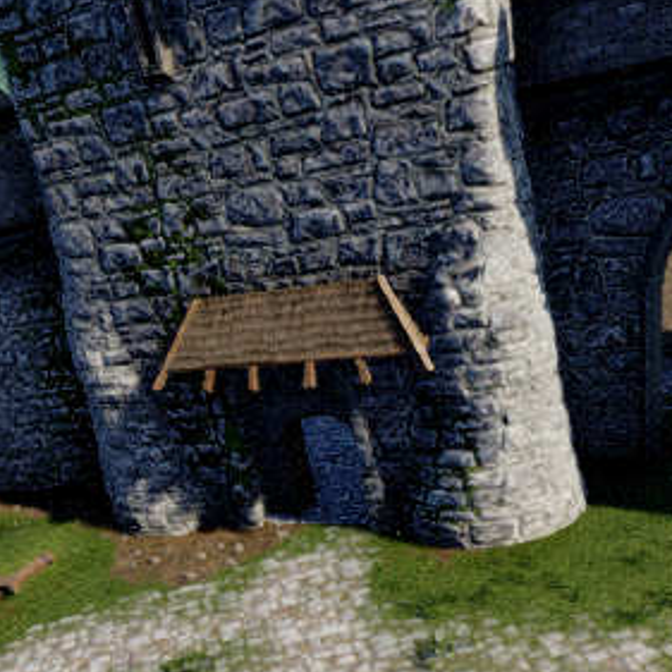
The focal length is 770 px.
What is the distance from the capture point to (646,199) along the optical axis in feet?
56.3

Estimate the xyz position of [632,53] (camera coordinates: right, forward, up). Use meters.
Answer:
(5.38, 16.07, 4.98)

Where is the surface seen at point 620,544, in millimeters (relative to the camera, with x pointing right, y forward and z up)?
(5697, 15473, -4254)

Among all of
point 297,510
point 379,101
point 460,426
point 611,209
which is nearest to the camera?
point 379,101

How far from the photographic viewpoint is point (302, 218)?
15.9 m

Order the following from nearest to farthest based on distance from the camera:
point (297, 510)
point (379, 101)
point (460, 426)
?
point (379, 101)
point (460, 426)
point (297, 510)

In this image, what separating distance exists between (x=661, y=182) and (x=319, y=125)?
23.3ft

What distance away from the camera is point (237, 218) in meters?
16.3

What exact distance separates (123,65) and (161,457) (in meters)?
8.65

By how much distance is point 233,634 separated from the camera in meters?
14.5

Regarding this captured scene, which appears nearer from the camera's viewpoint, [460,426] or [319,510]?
[460,426]

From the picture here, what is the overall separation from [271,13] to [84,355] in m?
8.56

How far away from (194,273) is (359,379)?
14.0 ft

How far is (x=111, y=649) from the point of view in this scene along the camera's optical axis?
1463cm

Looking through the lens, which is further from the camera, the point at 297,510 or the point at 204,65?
the point at 297,510

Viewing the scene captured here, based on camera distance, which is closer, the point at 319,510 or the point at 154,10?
the point at 154,10

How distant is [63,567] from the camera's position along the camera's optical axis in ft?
59.4

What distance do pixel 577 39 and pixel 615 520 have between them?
371 inches

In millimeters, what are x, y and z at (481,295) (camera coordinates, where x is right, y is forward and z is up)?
(2669, 15040, 628)

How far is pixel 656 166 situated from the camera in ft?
55.6

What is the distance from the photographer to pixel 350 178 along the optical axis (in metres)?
15.4

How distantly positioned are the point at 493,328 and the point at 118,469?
10008mm

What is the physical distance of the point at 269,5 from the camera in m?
14.9
